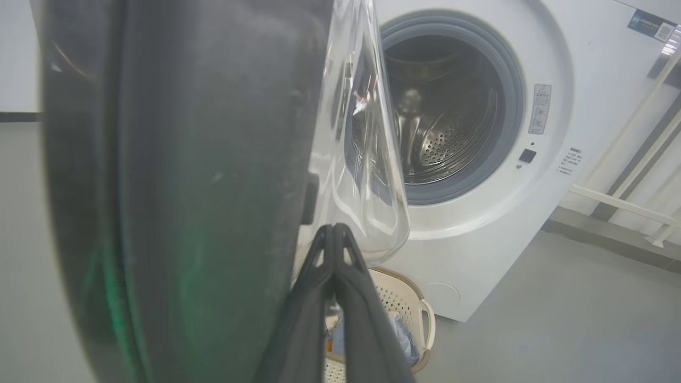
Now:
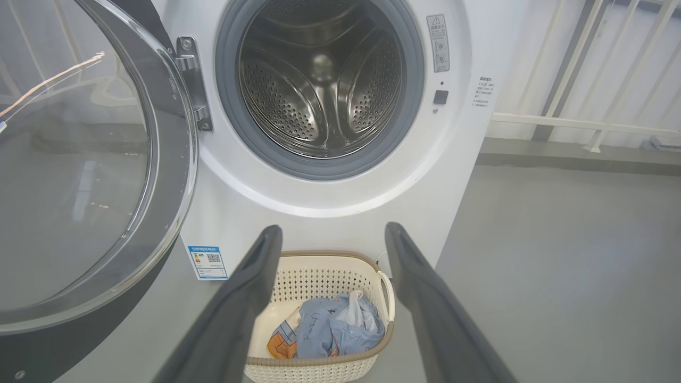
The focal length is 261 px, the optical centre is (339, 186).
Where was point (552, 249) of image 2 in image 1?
[592, 333]
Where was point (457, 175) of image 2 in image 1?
[522, 232]
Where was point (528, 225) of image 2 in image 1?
[571, 302]
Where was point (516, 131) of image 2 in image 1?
[576, 203]
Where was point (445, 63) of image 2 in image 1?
[540, 127]
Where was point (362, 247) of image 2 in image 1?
[411, 272]
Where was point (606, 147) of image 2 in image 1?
[670, 243]
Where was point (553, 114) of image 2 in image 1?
[621, 196]
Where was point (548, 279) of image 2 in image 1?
[582, 361]
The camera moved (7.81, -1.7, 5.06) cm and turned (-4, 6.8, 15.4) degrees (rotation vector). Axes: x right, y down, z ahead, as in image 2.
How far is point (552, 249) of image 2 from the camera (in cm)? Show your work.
Same point in image 1: (592, 333)
Lens distortion: too large to triangulate
Estimated depth: about 79.3 cm
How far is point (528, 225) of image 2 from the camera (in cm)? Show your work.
Same point in image 1: (571, 302)
Lens distortion: too large to triangulate
Estimated depth: about 89.3 cm
